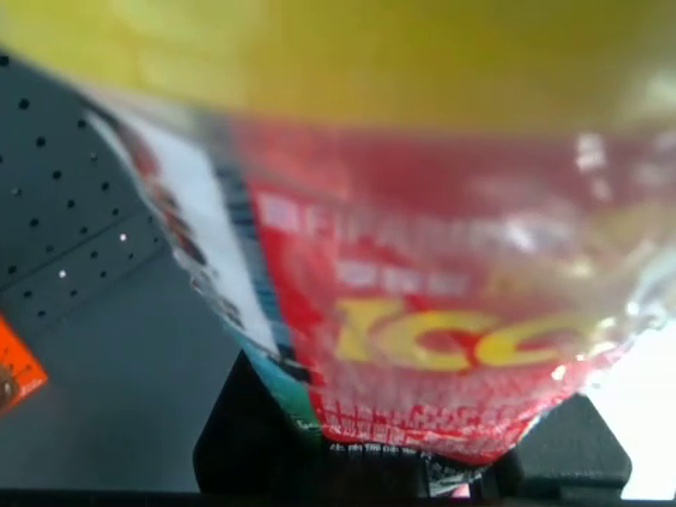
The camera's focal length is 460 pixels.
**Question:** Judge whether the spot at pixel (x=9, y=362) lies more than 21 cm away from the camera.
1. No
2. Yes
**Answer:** 2

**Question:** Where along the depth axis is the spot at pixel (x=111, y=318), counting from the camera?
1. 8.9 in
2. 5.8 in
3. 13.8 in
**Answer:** 3

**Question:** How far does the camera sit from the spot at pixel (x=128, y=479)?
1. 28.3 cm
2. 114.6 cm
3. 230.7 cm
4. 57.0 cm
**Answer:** 1

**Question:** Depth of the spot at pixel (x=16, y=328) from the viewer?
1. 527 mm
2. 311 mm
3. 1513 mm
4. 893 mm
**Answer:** 2

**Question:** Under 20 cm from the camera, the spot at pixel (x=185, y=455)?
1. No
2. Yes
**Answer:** 1

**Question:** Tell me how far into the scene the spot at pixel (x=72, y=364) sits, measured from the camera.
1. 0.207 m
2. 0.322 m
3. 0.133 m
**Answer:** 2

